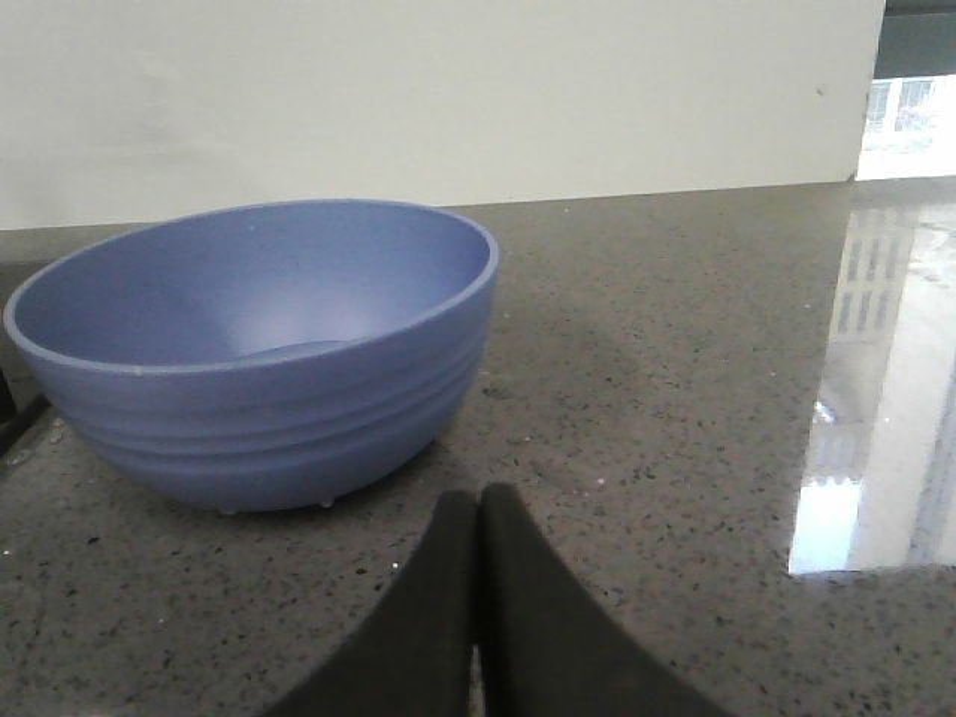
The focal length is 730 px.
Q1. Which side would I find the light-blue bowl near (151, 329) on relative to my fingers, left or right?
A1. Left.

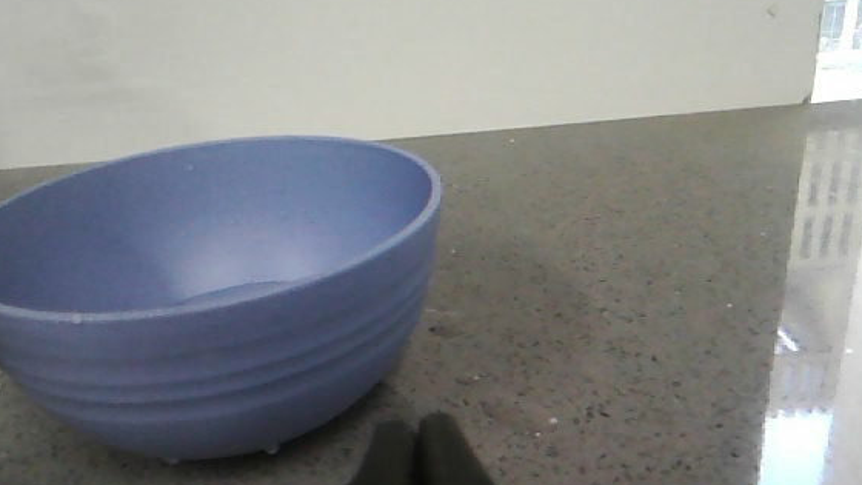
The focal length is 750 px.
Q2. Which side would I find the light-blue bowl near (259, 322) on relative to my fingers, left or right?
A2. Left.

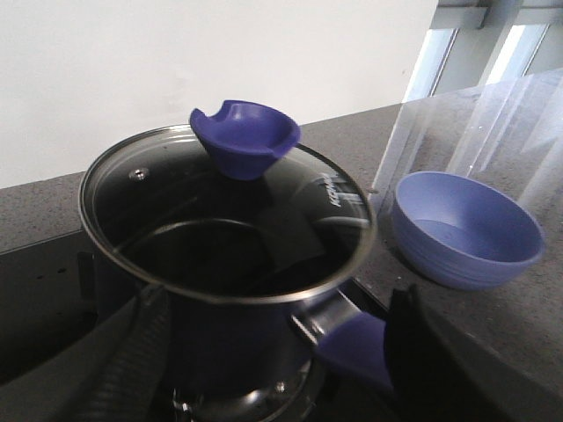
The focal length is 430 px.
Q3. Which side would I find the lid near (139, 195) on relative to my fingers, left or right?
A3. Left.

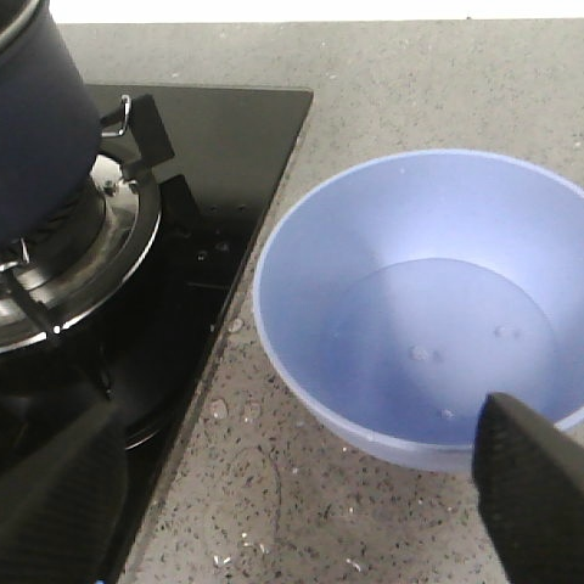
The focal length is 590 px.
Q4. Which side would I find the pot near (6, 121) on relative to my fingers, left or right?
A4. Left.

